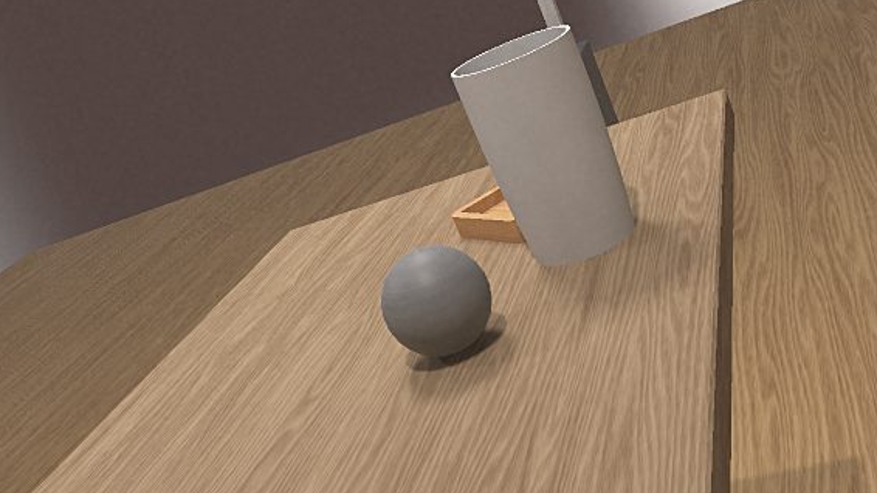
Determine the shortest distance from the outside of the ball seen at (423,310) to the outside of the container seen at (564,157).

72mm

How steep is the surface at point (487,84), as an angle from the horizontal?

90°

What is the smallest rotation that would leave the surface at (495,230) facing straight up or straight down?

90°

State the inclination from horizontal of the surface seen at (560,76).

90°

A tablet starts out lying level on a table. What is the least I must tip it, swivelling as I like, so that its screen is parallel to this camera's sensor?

74°

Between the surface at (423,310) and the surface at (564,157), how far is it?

156mm

